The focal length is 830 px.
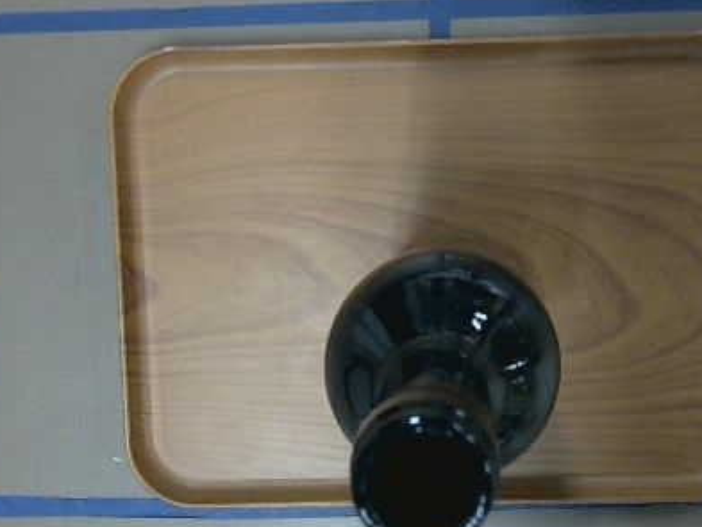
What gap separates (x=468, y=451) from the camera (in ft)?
0.50

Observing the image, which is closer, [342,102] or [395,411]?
[395,411]

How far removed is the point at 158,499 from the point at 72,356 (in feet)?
0.27

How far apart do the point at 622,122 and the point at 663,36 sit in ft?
0.14

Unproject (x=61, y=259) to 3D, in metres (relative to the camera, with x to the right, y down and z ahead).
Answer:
(-0.141, -0.002, 0.423)

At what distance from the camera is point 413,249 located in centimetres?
40.0

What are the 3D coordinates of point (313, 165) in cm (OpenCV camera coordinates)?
(-1.8, -4.7, 40.3)

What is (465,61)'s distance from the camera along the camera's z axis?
1.282 ft

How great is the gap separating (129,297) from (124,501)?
0.340 feet

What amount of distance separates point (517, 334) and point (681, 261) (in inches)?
7.38

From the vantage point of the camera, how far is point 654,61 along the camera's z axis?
380mm

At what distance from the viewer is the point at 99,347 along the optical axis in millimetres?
424

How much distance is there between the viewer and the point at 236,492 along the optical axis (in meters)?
0.42

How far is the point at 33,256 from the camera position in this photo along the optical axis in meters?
0.42

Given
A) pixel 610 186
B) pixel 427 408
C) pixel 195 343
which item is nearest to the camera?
pixel 427 408

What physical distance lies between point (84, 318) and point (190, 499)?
0.340ft

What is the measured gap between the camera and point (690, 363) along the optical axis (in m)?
0.39

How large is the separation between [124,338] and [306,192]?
4.49 inches

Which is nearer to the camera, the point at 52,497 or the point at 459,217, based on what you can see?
the point at 459,217

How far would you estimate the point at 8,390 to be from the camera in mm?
432

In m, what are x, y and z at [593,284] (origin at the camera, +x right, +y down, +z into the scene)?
(0.117, 0.010, 0.392)

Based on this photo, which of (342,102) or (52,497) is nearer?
(342,102)

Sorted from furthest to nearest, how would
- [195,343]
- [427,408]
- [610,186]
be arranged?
1. [195,343]
2. [610,186]
3. [427,408]
